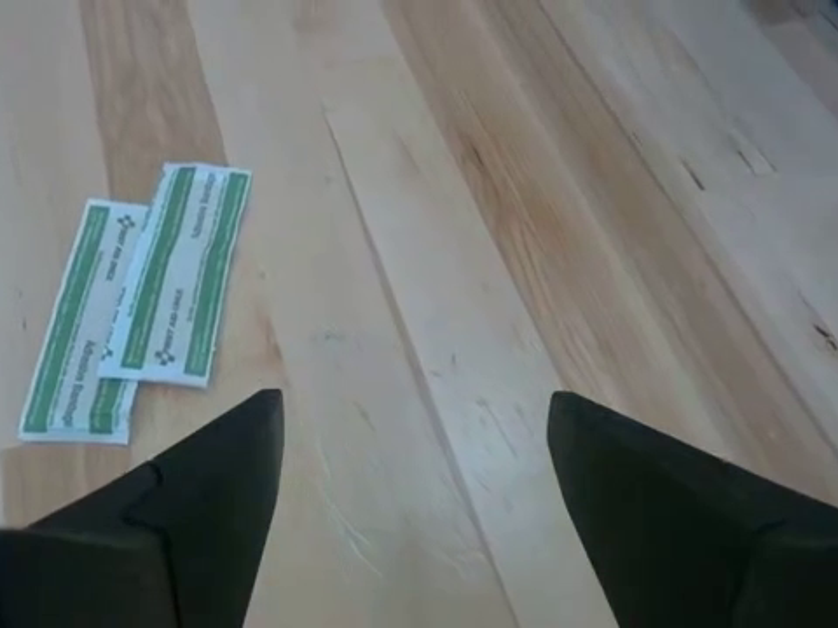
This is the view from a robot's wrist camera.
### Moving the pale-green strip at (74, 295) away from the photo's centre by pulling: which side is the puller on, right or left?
Left

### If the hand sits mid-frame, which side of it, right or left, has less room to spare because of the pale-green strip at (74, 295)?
Left

